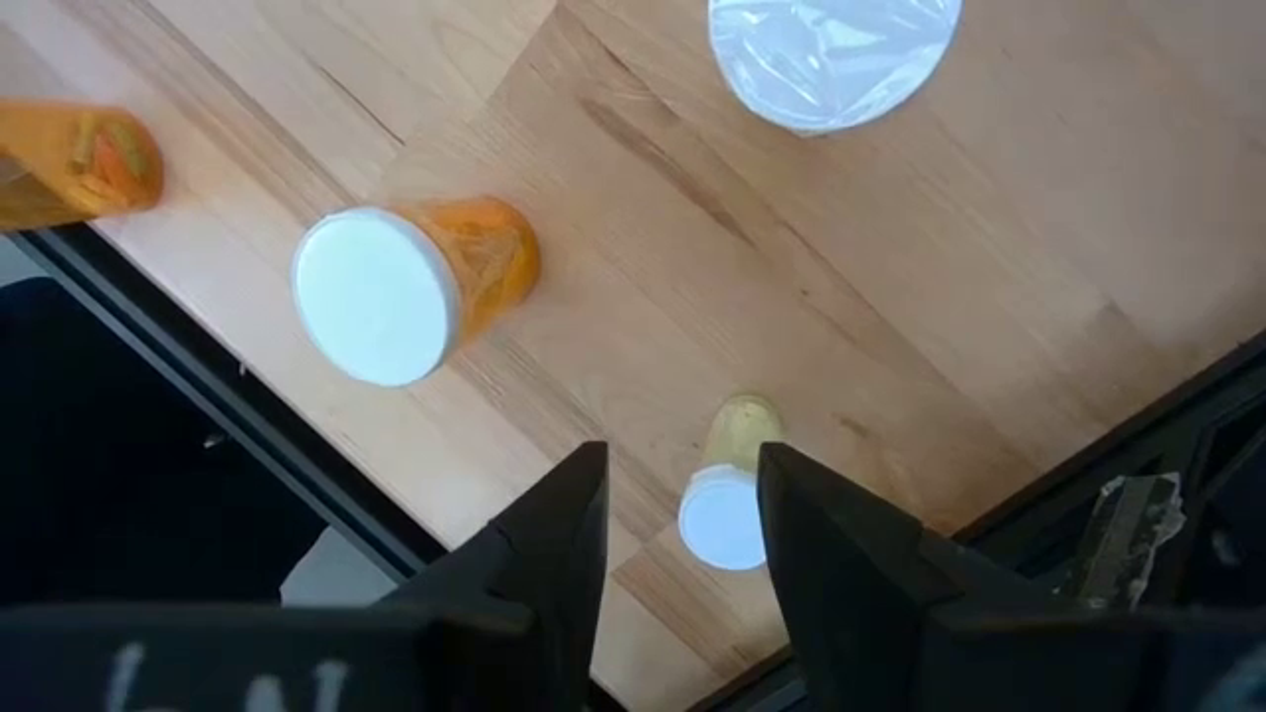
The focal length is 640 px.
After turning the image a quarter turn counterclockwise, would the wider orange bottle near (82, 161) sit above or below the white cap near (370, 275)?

below

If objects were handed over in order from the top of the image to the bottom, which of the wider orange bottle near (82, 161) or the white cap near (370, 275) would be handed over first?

the wider orange bottle

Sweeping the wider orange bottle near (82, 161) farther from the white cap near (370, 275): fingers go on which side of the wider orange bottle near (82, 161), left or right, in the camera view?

right

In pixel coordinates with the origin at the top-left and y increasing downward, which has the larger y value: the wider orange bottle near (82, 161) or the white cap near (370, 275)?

the white cap

